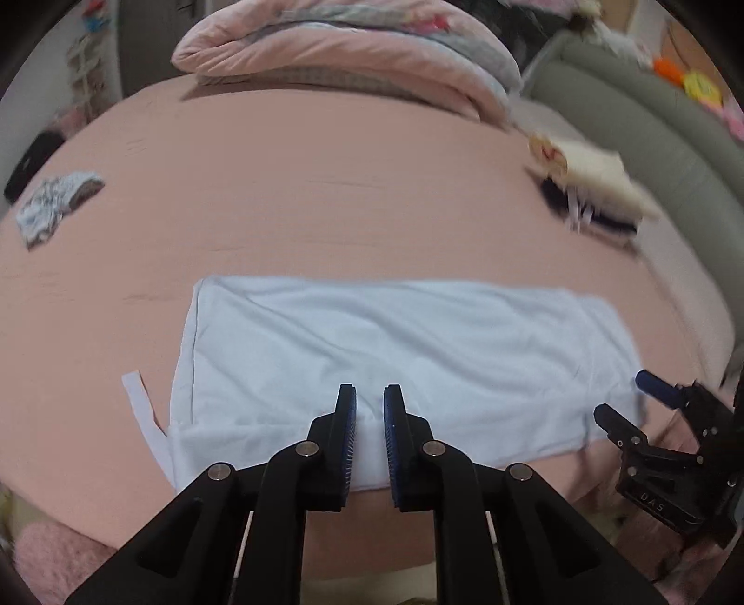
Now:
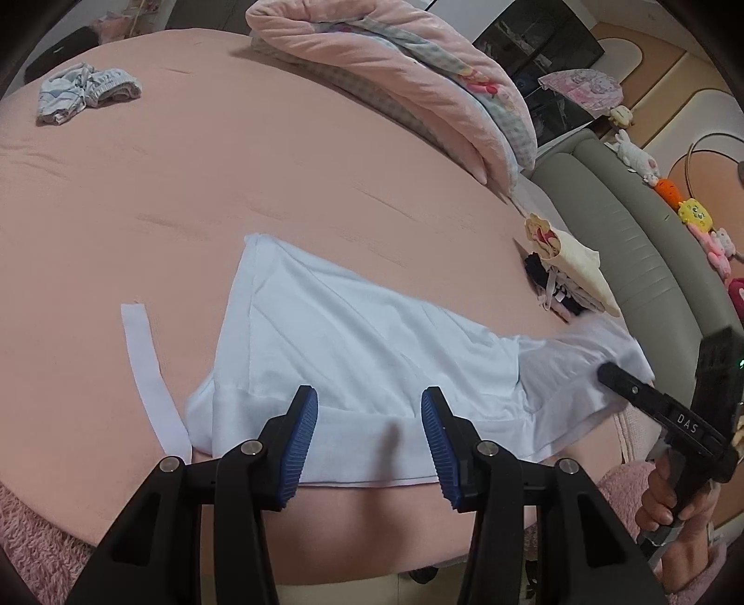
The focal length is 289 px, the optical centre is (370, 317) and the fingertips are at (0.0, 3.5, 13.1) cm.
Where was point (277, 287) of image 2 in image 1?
[218, 325]
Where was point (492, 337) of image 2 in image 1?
[485, 302]
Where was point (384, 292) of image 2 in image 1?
[332, 293]
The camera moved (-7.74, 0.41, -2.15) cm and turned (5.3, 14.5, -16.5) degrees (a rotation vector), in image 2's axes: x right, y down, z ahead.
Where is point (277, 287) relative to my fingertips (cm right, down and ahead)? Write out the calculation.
Match in image 1: (218, 325)
Lens distortion: large, but it mostly cancels out here
Without the rotation = (218, 325) rotated by (-5.3, -14.5, 16.5) degrees = (110, 292)
Parallax in x = 110 − 277 = -167 px
Pixels from centre = 110 − 370 = -260 px
Depth = (focal length × move right − pixels from centre × move ahead) / parallax = (289 × (-7.74) − (-260) × (-2.15)) / (-167) = (-2236.86 − 559) / (-167) = -2795.86 / (-167) = 16.7 cm
Right of the camera ≈ -5.6 cm
Down from the camera ≈ -1.8 cm
Offset = (right, down, depth) − fingertips = (-5.6, -1.8, 16.7) − (0.0, 3.5, 13.1) = (-5.6, -5.3, 3.6) cm
Between the fingers? no
